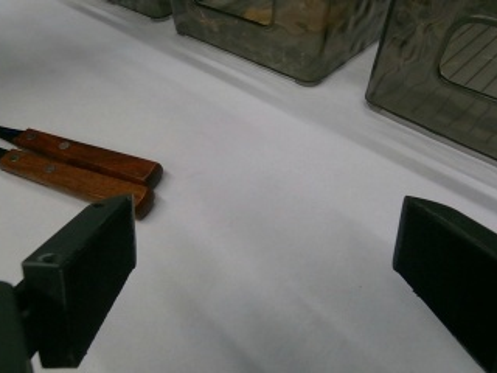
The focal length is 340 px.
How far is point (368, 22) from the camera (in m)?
0.235
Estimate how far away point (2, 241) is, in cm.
16.2
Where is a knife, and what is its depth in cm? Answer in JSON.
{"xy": [81, 182], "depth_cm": 17.0}
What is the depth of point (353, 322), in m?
0.124
